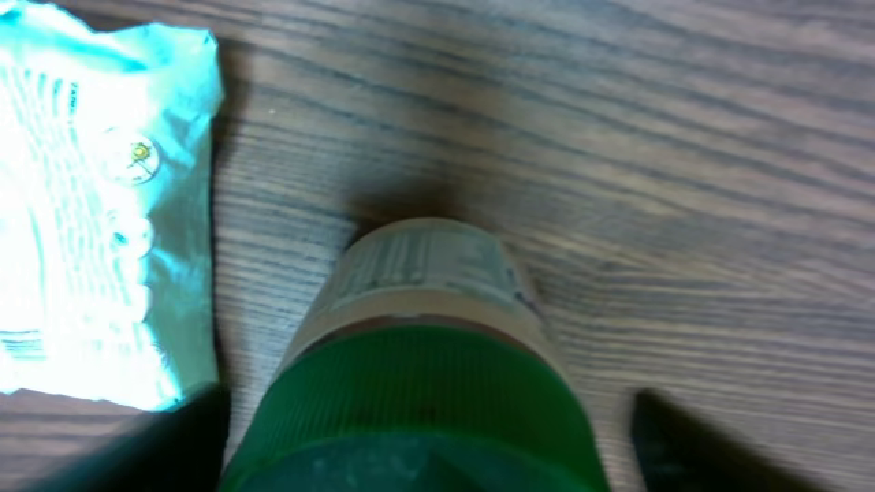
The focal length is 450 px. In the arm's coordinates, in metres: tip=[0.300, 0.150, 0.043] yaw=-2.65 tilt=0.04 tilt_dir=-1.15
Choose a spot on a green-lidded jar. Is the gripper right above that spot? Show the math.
Green-lidded jar: at (420, 402)
Going straight down, the gripper lands at: (433, 293)
Offset right in the image: about -0.001 m
Offset up in the image: about 0.027 m (as if seen from straight overhead; perspective puts the point's pixel below the landing spot)
Image right, in the arm's axes = (cos(yaw), sin(yaw)) = (cos(-2.65), sin(-2.65)) = (-0.882, -0.472)
Image up, in the arm's axes = (-sin(yaw), cos(yaw)) = (0.472, -0.882)
Move = offset right * image right + offset up * image up = -0.001 * (-0.882, -0.472) + 0.027 * (0.472, -0.882) = (0.014, -0.023) m
New position = tip + move = (0.300, 0.150) + (0.014, -0.023) = (0.314, 0.127) m
Distance to move = sqrt(0.014^2 + (-0.023)^2) = 0.027 m
Lined up (within 0.02 m)? 0.027 >= 0.02, so no
